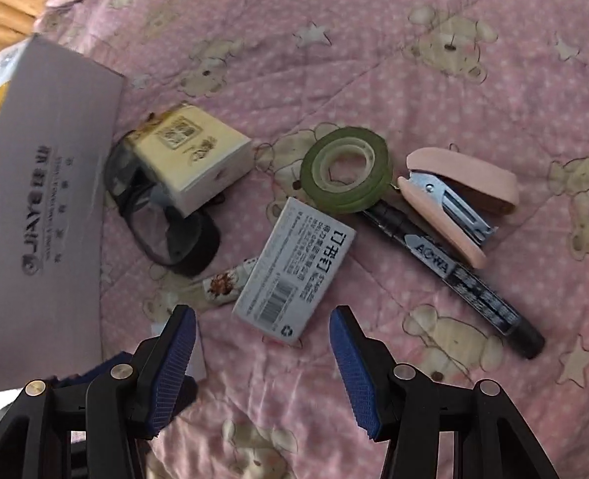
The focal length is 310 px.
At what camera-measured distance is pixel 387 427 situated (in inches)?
2.56

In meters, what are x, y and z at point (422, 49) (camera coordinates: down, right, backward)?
(-0.113, 0.081, -0.148)

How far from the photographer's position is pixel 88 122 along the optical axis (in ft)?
0.717

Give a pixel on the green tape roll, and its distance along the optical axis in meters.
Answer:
(345,168), 0.161 meters

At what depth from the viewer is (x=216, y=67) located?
0.205 meters

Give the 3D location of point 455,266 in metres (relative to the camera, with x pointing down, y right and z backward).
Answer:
(0.013, 0.076, -0.129)

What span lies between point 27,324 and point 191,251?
15.8cm

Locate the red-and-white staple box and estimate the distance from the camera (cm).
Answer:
(295, 268), 15.0 cm

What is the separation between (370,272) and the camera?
15.5 cm

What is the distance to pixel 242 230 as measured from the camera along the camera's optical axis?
185 millimetres

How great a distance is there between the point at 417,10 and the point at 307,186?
5.72 inches

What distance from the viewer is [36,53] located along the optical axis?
5.91 inches

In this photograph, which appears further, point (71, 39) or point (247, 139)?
point (71, 39)

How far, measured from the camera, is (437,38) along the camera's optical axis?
14.4 centimetres

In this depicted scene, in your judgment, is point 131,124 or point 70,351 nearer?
point 70,351

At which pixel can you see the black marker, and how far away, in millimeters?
[453, 271], 130 millimeters

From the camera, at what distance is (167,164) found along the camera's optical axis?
6.30 inches

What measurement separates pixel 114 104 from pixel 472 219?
314 millimetres

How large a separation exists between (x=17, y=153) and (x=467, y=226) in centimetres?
29.7

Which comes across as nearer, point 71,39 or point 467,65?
point 467,65

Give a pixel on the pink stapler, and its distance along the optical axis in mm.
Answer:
[460, 197], 125 mm
